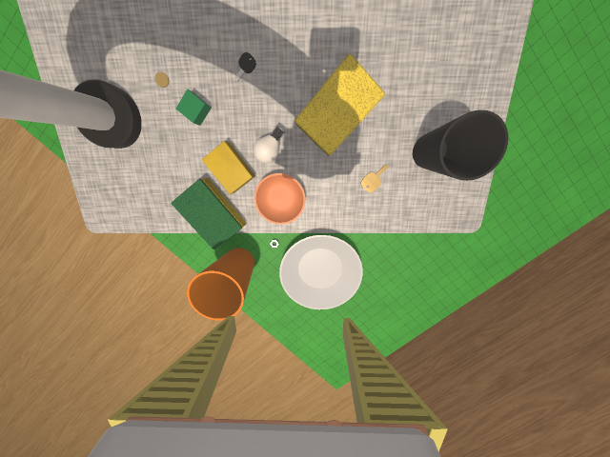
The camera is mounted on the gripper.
the bowl at x=279, y=198 distance from lens ... 362 millimeters
viewer distance to the sponge at x=209, y=212 ... 343 millimeters
farthest of the spot at x=211, y=142 and the spot at x=375, y=320 ... the spot at x=375, y=320
more remote of the plate at x=320, y=272 and the block at x=228, y=167 ... the plate
the cup at x=218, y=288 camera depth ... 354 millimeters
range to the spot at x=546, y=109 ... 323 millimeters
the block at x=228, y=167 to the bulb at x=268, y=146 dist ... 70 millimeters
